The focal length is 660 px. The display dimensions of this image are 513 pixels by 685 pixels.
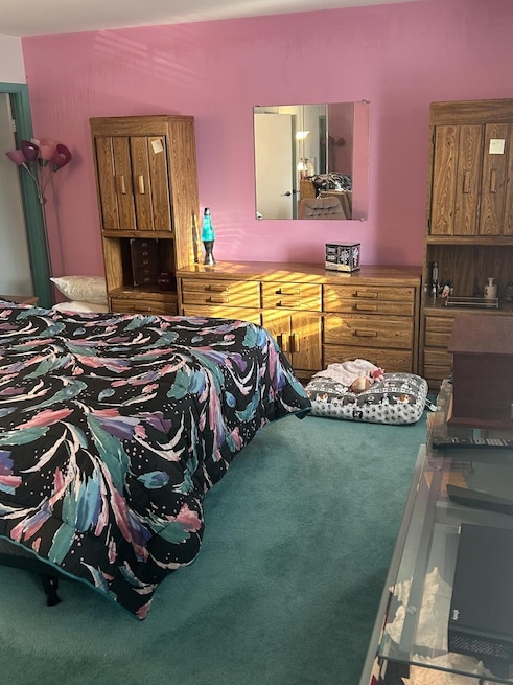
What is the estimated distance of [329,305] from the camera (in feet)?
14.5

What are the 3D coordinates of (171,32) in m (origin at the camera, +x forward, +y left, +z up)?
(4.73, 0.61, 2.23)

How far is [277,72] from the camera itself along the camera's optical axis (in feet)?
15.0

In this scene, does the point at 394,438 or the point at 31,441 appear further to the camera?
the point at 394,438

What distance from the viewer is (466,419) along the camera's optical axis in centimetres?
218

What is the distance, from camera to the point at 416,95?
4308 mm

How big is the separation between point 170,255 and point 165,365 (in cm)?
230

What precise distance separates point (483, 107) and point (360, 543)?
8.38ft

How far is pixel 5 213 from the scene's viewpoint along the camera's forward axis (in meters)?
5.59

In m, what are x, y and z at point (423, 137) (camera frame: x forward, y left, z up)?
(4.36, -1.11, 1.36)

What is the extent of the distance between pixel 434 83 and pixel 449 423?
289 centimetres

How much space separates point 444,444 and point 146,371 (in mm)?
1385

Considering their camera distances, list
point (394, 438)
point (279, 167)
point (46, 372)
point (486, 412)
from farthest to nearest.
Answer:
point (279, 167), point (394, 438), point (46, 372), point (486, 412)

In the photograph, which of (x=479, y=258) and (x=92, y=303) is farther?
(x=92, y=303)

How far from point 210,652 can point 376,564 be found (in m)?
0.79

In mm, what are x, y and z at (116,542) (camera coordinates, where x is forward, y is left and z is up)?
(2327, 485, -690)

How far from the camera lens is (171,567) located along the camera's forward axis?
2.42 meters

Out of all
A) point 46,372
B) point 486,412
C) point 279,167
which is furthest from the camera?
point 279,167

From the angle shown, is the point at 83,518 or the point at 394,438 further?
the point at 394,438

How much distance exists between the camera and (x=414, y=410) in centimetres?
390

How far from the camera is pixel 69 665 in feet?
7.36

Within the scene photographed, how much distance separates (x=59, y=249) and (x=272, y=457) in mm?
2981

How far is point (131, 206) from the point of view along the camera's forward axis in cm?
477
